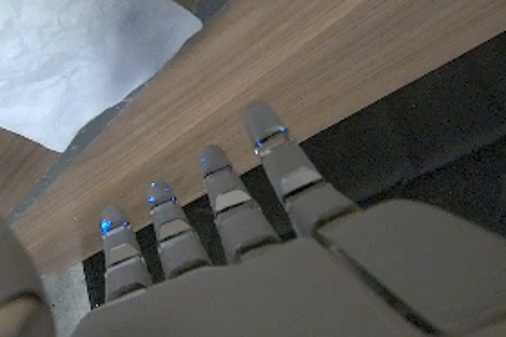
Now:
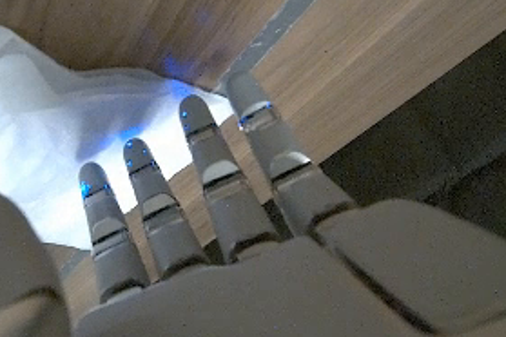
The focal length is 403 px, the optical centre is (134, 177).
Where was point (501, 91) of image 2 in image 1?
[471, 104]
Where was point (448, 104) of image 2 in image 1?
[423, 109]
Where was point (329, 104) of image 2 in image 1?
[303, 71]
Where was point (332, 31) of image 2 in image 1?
out of view
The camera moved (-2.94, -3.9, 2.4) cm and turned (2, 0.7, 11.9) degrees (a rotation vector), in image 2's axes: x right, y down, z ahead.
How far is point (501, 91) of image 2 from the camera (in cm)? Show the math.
Same point in image 1: (471, 104)
Lens distortion: small, but non-square pixels can throw off triangulation
Depth by eye ≈ 32.2 cm
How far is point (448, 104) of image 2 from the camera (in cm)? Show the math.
Same point in image 1: (423, 109)
Lens distortion: small, but non-square pixels can throw off triangulation
Depth by eye ≈ 35.1 cm
